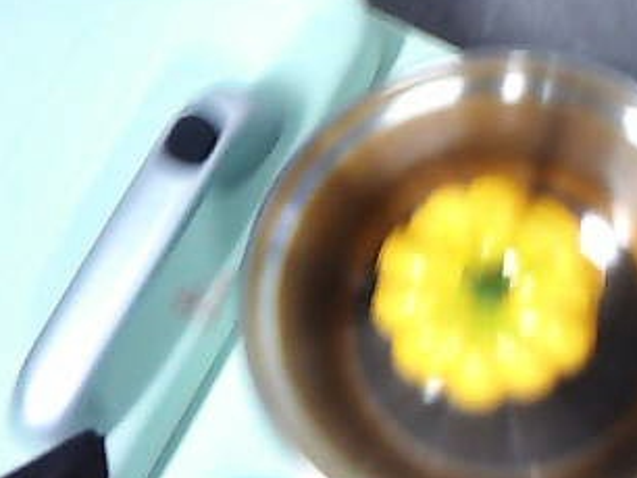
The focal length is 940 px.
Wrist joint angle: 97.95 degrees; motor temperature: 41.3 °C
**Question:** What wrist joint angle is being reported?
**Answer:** 97.95 degrees

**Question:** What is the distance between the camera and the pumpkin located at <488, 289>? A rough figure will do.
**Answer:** 303 millimeters

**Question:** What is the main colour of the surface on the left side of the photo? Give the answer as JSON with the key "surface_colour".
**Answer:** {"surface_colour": "pale mint green"}

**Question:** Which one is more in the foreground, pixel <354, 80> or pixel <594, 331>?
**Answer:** Pixel <594, 331>

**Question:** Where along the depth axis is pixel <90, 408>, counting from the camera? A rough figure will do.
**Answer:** 328 millimeters

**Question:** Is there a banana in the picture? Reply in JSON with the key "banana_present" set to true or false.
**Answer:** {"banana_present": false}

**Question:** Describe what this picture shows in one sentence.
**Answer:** A blurry close-up shows a yellow, scalloped pumpkin-like object with a green centre in a shiny round bowl or pan, beside a silvery elongated object with a black spot on a pale mint-green surface.

